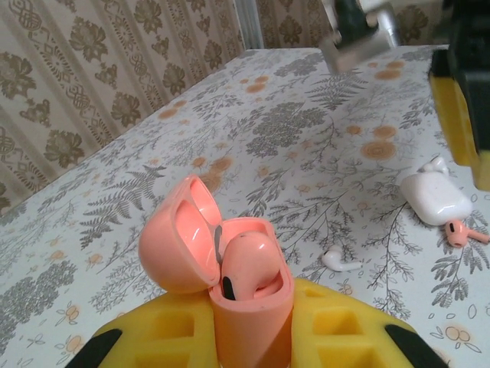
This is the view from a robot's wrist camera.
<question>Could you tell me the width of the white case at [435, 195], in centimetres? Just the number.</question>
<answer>4</answer>
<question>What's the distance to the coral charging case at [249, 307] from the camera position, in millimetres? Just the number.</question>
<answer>65</answer>
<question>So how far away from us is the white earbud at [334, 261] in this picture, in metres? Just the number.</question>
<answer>0.25</answer>
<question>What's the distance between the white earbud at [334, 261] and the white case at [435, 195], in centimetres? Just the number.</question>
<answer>11</answer>
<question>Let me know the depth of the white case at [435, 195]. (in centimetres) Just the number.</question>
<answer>27</answer>
